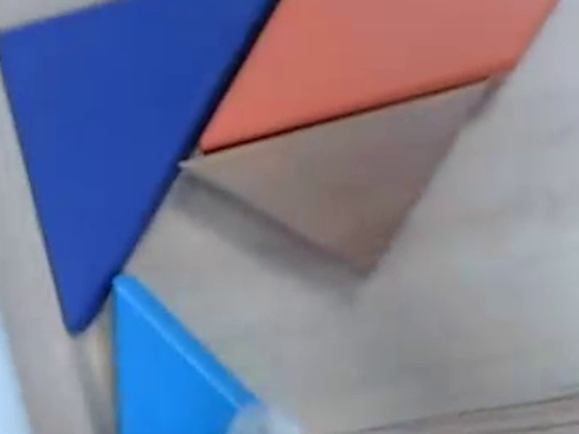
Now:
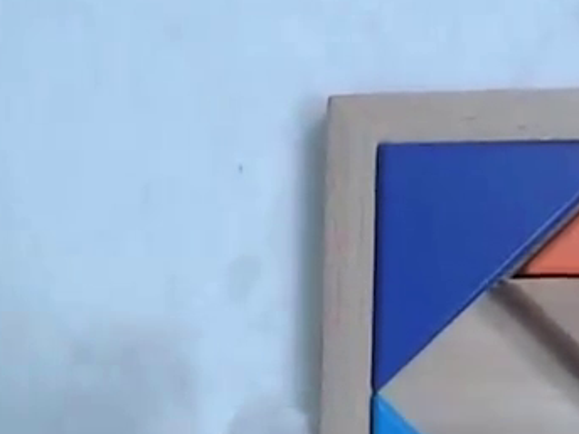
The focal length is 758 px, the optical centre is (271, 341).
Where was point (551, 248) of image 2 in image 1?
[224, 109]
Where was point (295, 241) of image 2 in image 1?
out of view
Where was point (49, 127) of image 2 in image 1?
out of view
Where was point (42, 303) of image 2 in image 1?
out of view
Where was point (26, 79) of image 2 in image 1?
out of view
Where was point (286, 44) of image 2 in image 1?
out of view
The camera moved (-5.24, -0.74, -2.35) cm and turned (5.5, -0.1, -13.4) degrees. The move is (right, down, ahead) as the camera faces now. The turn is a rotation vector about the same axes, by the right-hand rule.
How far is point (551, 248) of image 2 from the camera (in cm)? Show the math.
Match in image 1: (224, 109)
Lens distortion: small
With the camera's turn undone = (224, 109) rotated by (-5.5, 0.1, 13.4) degrees = (272, 182)
Parallax in x = 272 - 551 = -279 px
Pixels from centre = 272 - 271 = 1 px
Depth = (focal length * move right - pixels from centre * move ahead) / parallax = (758 * (-5.24) - 1 * (-2.35)) / (-279) = (-3971.92 - (-2.35)) / (-279) = -3969.57 / (-279) = 14.2 cm
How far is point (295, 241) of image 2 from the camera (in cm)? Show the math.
Match in image 1: out of view, so can't triangulate
Depth ~ 15.6 cm
